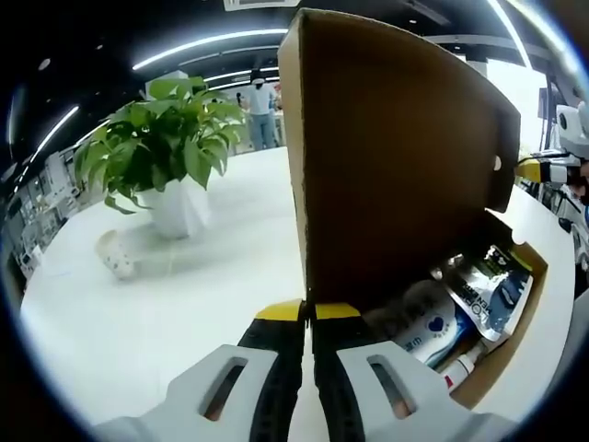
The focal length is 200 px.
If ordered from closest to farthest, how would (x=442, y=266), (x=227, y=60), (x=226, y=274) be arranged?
1. (x=442, y=266)
2. (x=226, y=274)
3. (x=227, y=60)

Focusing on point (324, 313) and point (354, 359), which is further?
point (324, 313)

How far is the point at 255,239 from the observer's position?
33.8cm

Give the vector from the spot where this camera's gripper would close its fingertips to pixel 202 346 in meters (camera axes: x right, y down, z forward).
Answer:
(-0.117, 0.109, 0.047)

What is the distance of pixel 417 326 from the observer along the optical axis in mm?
123

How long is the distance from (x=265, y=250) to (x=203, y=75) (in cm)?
636.3

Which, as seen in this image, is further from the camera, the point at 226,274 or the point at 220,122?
the point at 220,122

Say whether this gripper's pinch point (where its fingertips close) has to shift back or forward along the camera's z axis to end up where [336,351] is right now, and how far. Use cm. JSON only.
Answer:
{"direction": "back", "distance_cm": 6.5}

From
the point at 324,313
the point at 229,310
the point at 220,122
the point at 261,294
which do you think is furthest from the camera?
the point at 220,122

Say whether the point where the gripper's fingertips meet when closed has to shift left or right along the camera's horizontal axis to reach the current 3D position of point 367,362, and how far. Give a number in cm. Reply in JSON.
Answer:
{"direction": "right", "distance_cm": 2.5}

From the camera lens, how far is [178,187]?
29.2 cm

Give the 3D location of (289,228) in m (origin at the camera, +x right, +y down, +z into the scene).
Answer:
(-0.024, 0.028, 0.359)

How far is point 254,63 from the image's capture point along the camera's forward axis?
14.815ft

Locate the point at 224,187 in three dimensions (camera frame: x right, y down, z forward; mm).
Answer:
(-234, -78, 547)

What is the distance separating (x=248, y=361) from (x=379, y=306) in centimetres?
13.5

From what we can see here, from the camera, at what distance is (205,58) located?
328.0 cm

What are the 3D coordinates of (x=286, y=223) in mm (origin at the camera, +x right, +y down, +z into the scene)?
(-30, 18, 374)

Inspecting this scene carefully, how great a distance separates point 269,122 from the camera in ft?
8.088

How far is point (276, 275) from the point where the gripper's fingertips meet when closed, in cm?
15.3

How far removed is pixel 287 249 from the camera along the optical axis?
315mm

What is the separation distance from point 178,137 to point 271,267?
0.817ft

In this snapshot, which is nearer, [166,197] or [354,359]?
[354,359]

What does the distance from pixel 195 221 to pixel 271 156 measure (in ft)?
1.618

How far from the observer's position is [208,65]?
147.26 inches

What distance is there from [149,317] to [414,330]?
1.102 ft

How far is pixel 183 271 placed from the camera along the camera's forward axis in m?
0.277

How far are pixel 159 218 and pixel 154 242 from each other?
0.261 feet
